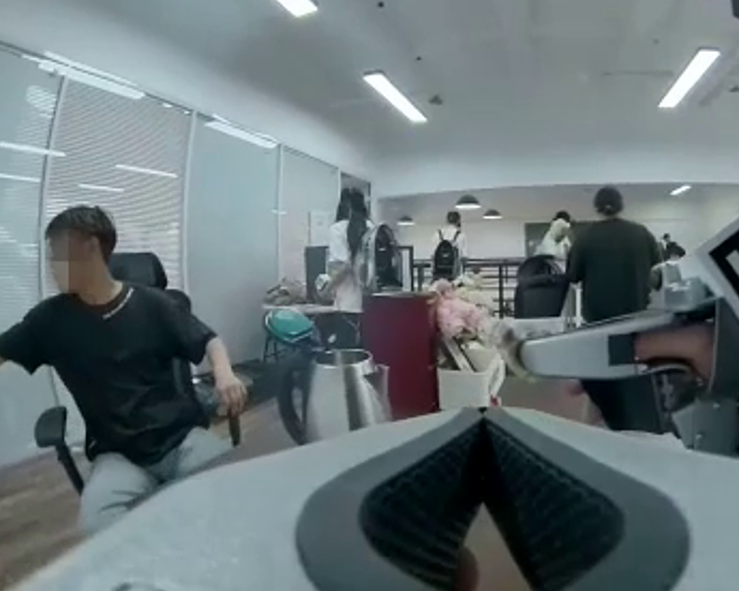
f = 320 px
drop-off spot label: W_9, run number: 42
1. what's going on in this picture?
it's an indoor office-like space seen past a gripper, with a person in a chair on the left, several people standing further back, and a metal kettle and some flowers in the middle.
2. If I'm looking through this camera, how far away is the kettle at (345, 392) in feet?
Approximately 1.7 feet
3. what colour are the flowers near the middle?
the flowers are mostly pale pink.
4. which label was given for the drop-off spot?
it's W_9
